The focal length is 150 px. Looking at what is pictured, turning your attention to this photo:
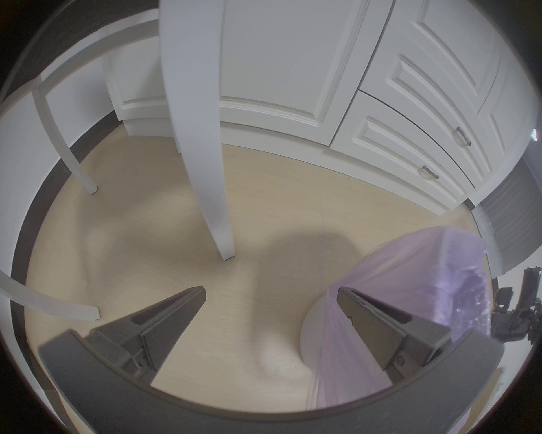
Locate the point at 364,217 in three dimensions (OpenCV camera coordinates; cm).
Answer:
(27.7, 0.0, 39.1)

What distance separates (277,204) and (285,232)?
77 millimetres

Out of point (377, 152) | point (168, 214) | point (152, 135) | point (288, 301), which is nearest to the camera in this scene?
point (288, 301)

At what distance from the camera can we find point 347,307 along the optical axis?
0.081 m

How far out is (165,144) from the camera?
414mm

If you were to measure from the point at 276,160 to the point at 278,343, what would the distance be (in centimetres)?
46.7

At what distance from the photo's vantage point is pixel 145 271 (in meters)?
0.221

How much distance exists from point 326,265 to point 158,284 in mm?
344

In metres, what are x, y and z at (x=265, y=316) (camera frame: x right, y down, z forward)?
(-0.010, 0.175, 0.228)

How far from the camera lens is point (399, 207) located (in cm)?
45.6

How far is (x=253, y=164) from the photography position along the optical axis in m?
0.421

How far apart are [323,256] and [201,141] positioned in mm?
312

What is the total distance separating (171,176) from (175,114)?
0.377m

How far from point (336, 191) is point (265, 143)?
0.873 feet

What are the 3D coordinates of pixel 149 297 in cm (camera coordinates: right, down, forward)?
(-22.5, 14.8, 20.0)

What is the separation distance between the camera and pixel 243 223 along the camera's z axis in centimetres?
31.6

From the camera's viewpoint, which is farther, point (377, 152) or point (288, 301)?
point (377, 152)

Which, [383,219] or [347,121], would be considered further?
[383,219]

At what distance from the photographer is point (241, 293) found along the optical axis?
243mm

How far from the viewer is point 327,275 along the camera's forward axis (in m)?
0.289

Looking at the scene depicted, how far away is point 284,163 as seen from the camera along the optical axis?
0.448 m

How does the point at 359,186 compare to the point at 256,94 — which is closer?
the point at 256,94

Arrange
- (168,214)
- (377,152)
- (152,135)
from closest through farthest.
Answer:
1. (168,214)
2. (377,152)
3. (152,135)
